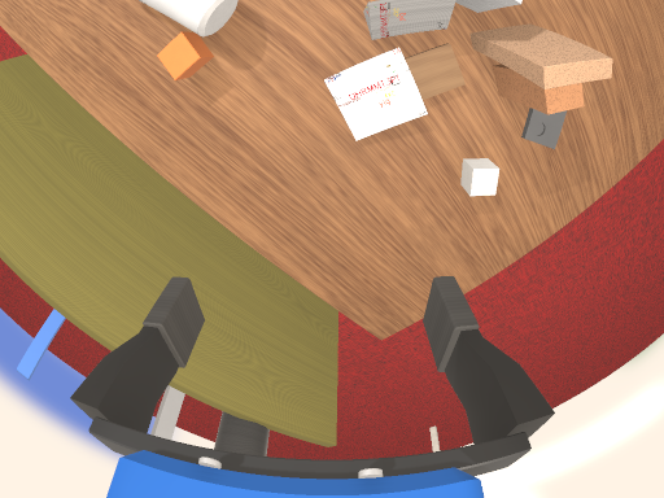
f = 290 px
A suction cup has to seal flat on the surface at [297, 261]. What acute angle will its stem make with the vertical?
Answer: 0°
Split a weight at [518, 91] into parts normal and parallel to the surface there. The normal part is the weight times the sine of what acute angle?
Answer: 0°
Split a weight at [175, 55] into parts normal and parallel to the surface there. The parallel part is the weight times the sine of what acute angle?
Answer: 0°
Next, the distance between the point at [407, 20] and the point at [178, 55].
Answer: 21.4 centimetres
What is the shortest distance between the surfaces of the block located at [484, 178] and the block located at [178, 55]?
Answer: 29.2 centimetres
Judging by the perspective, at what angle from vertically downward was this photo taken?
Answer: 37°
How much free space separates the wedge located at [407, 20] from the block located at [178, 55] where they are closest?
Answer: 15.5 centimetres
